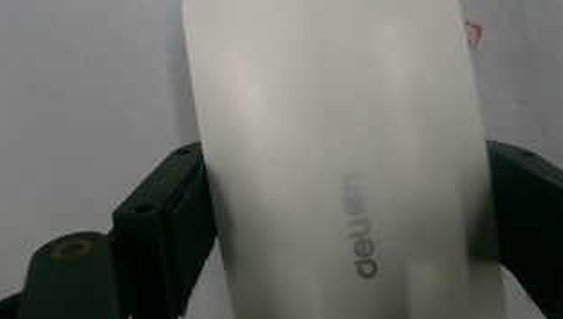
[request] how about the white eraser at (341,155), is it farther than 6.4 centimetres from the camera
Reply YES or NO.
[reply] YES
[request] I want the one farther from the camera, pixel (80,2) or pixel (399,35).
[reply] pixel (80,2)
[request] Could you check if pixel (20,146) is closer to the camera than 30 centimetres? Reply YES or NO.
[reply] YES
